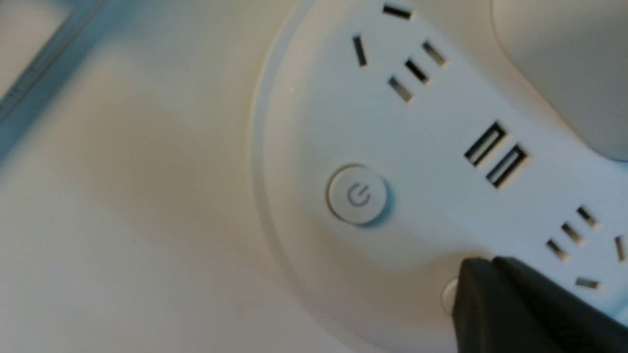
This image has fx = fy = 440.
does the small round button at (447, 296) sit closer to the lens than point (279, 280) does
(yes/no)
yes

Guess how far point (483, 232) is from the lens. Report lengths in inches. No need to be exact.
5 inches

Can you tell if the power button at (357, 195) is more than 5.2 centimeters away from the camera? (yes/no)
yes

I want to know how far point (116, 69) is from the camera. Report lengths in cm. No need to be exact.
13 centimeters

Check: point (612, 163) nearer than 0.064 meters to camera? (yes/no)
no

